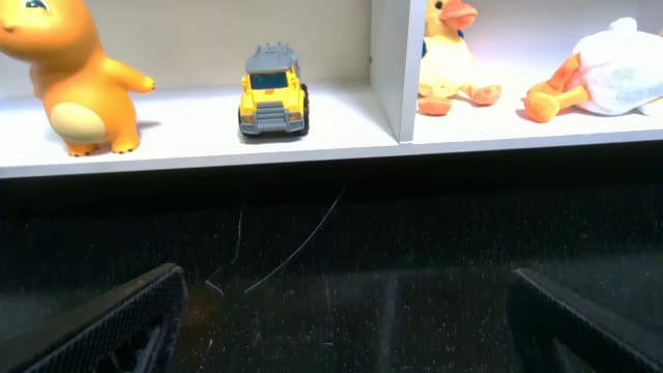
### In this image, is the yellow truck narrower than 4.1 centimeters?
No.

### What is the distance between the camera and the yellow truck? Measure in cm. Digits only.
28.8

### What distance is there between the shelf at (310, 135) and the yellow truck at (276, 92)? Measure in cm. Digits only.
5.3

